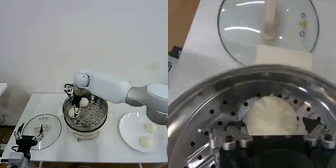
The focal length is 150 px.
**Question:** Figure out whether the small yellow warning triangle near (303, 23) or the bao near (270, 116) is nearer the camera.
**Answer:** bao

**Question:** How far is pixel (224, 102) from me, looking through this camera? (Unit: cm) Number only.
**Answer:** 24.2

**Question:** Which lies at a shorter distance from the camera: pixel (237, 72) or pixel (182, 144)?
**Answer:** pixel (237, 72)

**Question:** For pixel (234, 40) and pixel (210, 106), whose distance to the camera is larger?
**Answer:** pixel (234, 40)

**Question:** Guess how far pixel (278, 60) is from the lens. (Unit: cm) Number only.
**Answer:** 19.2

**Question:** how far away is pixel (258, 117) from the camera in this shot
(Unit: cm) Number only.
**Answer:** 19.1

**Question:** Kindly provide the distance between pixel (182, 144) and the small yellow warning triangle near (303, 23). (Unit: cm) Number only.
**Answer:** 40.8

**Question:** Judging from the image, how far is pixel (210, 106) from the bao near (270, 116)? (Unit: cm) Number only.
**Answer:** 9.9

